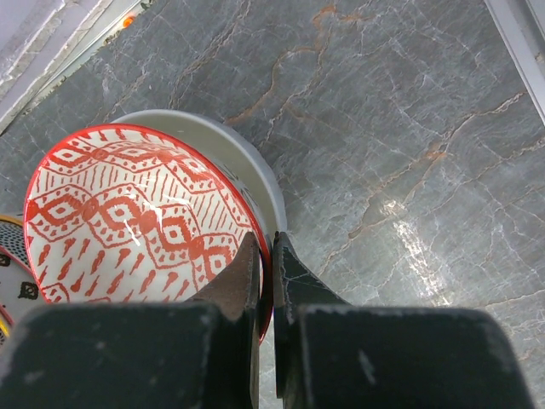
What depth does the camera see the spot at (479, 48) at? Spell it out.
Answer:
seventeen centimetres
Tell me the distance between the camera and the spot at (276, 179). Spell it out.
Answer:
twenty-one centimetres
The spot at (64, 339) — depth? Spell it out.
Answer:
three centimetres
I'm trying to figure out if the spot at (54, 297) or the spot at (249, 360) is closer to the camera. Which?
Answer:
the spot at (249, 360)
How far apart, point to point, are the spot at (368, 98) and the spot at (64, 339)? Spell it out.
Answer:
nineteen centimetres
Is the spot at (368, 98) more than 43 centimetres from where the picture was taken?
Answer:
no
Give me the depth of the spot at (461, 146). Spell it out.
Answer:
nineteen centimetres
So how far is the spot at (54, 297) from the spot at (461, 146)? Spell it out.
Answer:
twenty-two centimetres
